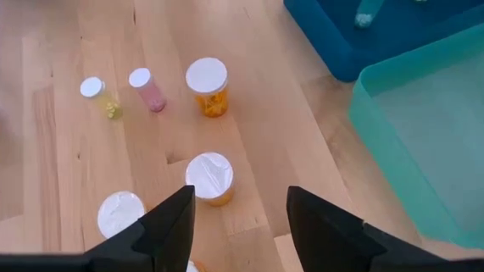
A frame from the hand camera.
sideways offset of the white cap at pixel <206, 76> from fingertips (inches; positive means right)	-1.0
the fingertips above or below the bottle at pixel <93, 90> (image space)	below
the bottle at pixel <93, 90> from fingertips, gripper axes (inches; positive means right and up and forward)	[-6.1, 0.5, 8.8]
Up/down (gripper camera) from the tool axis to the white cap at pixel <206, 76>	up
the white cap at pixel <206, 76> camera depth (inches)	11.7
